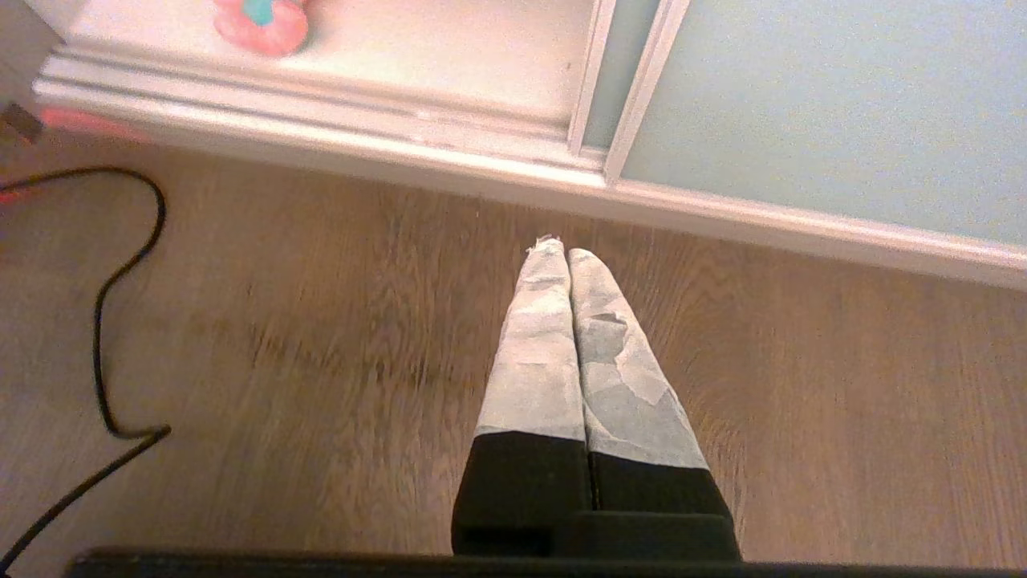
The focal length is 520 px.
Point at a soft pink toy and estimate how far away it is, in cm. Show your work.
Pixel: (261, 25)
Edge pixels: (216, 28), (307, 28)
Size in the image = 307 - 216 = 91 px
Actual size ≈ 10.8 cm
Distance = focal length × actual size / size in the image = 520 × 10.8 / 91 = 61.7 cm
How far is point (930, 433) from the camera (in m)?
0.669
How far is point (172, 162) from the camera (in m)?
0.738
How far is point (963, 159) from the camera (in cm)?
53.5
